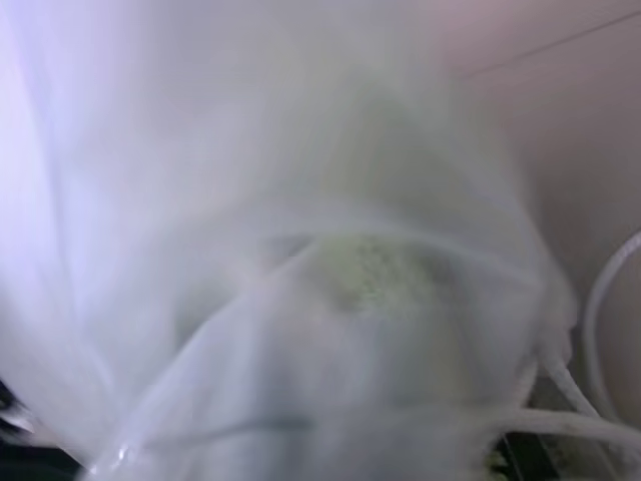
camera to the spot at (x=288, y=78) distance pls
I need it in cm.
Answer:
16.1
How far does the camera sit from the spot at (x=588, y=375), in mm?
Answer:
119
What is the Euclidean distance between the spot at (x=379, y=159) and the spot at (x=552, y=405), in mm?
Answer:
94
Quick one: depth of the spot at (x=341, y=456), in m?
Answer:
0.100
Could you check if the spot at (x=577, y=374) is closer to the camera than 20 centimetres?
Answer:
Yes
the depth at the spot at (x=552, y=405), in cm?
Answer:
11.6
